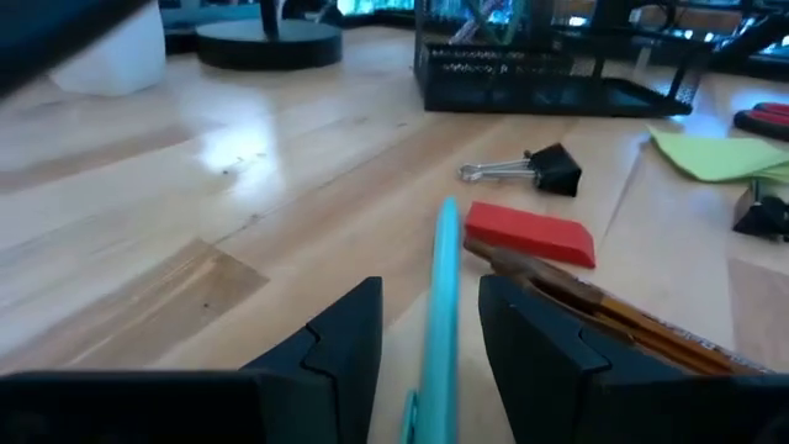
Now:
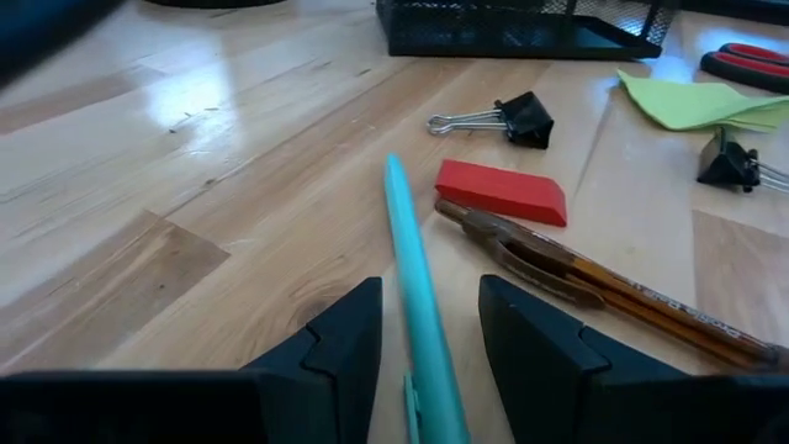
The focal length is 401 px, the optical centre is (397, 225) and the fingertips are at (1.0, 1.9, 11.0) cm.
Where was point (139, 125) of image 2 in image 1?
[197, 166]
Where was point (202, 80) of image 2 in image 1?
[254, 130]
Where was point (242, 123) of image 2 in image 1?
[287, 167]
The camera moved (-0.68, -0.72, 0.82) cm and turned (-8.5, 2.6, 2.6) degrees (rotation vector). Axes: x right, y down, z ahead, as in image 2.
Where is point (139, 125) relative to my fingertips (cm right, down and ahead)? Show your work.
In image 1: (197, 166)
Lens distortion: too large to triangulate
Estimated depth ~ 16.0 cm
Right of the camera ~ -10.4 cm
Down from the camera ~ -4.1 cm
From the fingertips = (right, down, depth) - fingertips = (-10.4, -4.1, 16.0) - (1.0, 1.9, 11.0) = (-11.4, -6.0, 5.0) cm
Between the fingers? no
